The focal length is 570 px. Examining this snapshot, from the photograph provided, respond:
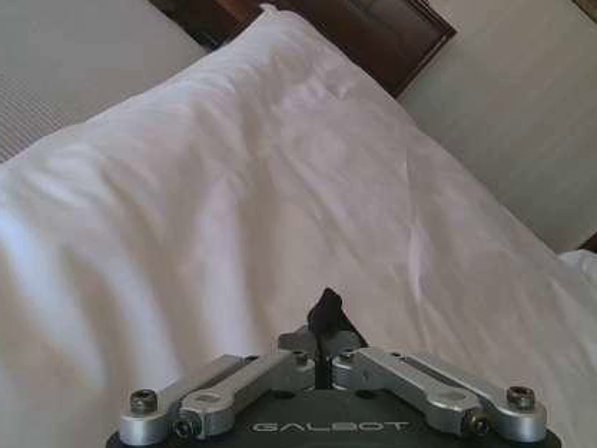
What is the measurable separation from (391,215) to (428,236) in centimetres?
6.6

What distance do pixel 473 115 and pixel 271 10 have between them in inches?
84.41

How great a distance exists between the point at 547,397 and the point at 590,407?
105mm

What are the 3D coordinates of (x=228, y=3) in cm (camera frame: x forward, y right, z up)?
(133.5, -16.8, 52.9)

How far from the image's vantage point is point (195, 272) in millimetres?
338

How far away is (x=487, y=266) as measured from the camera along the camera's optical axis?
0.798 meters

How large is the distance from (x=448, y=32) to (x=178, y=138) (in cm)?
250.5

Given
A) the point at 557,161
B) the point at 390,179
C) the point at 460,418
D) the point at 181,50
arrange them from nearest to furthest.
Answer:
the point at 460,418 → the point at 390,179 → the point at 181,50 → the point at 557,161

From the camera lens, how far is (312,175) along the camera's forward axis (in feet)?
2.022

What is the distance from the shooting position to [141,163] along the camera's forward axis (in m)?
0.385

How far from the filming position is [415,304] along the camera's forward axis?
0.512 meters

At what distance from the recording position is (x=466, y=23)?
10.042 ft

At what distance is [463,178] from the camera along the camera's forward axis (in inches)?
46.50

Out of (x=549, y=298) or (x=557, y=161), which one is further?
(x=557, y=161)

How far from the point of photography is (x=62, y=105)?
0.709m

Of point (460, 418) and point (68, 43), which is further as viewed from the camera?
point (68, 43)

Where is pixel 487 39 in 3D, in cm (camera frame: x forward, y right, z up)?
(307.9, 103.2, 101.0)

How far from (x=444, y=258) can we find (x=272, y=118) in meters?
0.269

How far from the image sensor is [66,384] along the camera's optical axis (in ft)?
0.714

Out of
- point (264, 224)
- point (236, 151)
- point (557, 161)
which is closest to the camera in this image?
point (264, 224)

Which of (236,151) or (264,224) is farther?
(236,151)

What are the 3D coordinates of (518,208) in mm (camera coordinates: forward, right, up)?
(3438, 1332, 96)

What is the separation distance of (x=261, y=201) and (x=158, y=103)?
15.7 cm
